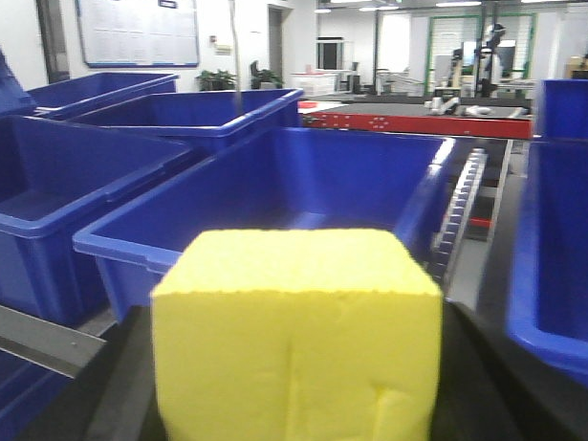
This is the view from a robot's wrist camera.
Q: Find any open bin. Give the pixel, then the depth in centimetres.
A: x=315, y=180, 97.3 cm
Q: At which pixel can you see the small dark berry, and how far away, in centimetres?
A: No small dark berry in view, so I can't say.
Q: Locate the yellow foam block and estimate the distance from the camera (centimetres).
A: x=295, y=319, 7.9 cm
Q: Where along the depth axis is the spot at x=245, y=248, counting from the camera? Tell me briefly.
A: I'd estimate 9.6 cm.
Q: Estimate depth: the spot at x=448, y=224. Tell me briefly.
A: I'd estimate 80.5 cm.
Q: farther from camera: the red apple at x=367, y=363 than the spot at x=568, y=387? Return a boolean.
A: I can't see the red apple here.
